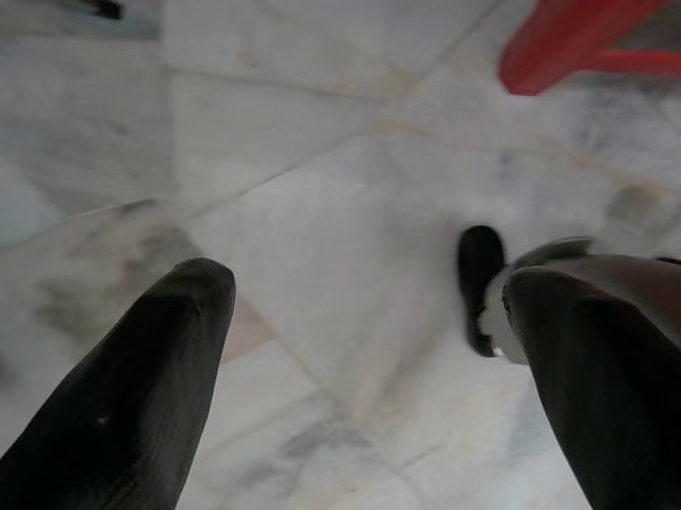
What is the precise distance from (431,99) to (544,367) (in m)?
0.599

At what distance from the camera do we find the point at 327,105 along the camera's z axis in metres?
0.641

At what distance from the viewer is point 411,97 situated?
62.8 centimetres

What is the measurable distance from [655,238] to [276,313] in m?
0.569

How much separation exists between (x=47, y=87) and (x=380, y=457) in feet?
2.838

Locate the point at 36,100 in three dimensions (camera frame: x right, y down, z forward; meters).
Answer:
(-0.560, -0.282, 0.783)

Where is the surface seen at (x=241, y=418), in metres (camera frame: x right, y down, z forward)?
(-0.169, 0.264, 0.702)

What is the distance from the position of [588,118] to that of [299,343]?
0.535 metres

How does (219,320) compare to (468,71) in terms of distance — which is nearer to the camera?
(219,320)

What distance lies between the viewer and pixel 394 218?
0.646 meters

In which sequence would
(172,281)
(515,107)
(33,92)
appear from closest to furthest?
(172,281) → (515,107) → (33,92)

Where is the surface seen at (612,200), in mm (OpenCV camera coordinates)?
(383, -79, 618)

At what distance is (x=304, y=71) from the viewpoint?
63.9 cm

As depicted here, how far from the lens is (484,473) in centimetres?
66.9

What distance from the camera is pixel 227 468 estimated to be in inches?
28.16

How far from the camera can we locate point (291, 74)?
2.104 feet

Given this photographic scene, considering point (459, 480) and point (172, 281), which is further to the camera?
point (459, 480)

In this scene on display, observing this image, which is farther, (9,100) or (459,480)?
(9,100)

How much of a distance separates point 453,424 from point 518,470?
12.1cm

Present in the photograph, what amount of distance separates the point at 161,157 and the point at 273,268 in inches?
9.85

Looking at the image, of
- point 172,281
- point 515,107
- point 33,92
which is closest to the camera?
point 172,281

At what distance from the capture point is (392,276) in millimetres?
653

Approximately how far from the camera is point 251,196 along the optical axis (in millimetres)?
664
